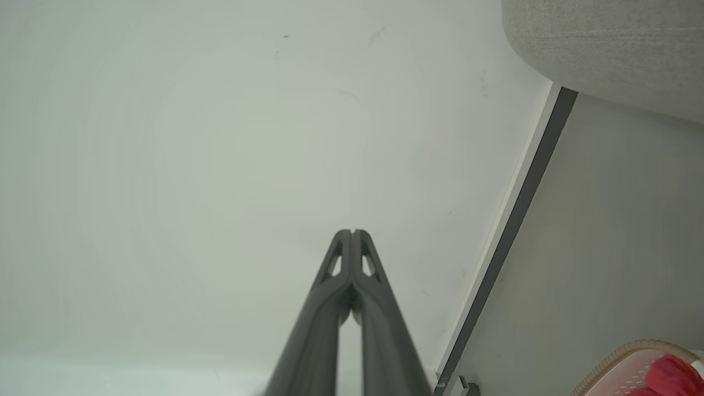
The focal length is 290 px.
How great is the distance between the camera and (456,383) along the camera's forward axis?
818 mm

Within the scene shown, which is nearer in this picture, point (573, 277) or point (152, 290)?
point (573, 277)

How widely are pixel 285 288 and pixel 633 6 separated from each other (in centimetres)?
79.9

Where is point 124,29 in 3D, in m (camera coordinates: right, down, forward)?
(-0.385, -0.287, 0.501)

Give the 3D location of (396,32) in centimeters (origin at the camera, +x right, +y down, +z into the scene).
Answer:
(7.8, -28.9, 52.6)

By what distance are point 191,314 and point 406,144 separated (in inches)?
29.72

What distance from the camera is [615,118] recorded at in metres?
0.504

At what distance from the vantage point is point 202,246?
709 mm

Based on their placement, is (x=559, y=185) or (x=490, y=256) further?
(x=490, y=256)

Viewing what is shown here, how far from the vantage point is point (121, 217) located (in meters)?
0.658

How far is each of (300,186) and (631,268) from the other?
622 millimetres

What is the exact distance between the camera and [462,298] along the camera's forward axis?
2.728ft

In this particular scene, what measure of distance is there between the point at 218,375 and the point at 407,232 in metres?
0.824

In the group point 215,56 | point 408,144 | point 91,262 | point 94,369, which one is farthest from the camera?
point 94,369

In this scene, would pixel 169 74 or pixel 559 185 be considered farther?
pixel 559 185

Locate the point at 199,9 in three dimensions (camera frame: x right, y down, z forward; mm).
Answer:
(-252, -312, 496)

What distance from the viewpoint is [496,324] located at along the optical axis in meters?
0.776

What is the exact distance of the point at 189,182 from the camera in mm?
632

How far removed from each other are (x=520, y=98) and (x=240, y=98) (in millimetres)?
547

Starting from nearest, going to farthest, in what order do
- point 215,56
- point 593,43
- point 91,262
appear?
point 593,43 → point 215,56 → point 91,262

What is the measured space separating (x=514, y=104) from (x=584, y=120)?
0.140 metres

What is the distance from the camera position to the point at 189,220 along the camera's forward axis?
67.5cm

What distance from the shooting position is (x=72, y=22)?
1.605 ft
